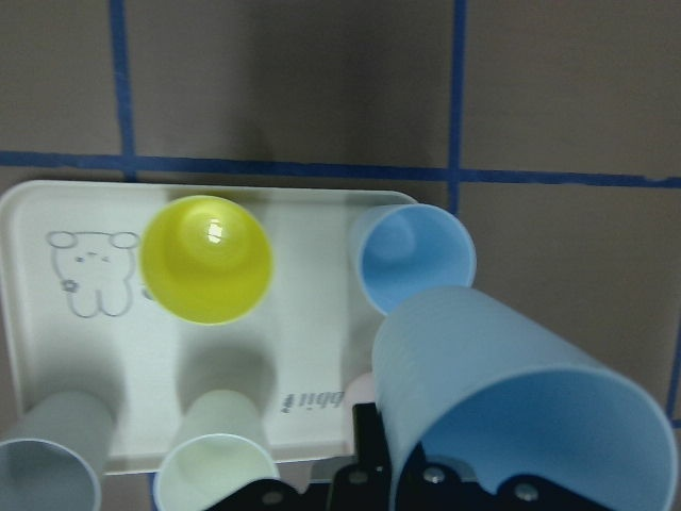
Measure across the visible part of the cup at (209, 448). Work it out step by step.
True size ≈ 6.9 cm
Edges: (159, 471), (262, 426)
Size in the image = √((262 - 159)² + (471 - 426)²) = 112 px
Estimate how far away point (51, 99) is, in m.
0.309
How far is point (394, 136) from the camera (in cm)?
35.3
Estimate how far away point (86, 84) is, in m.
0.310
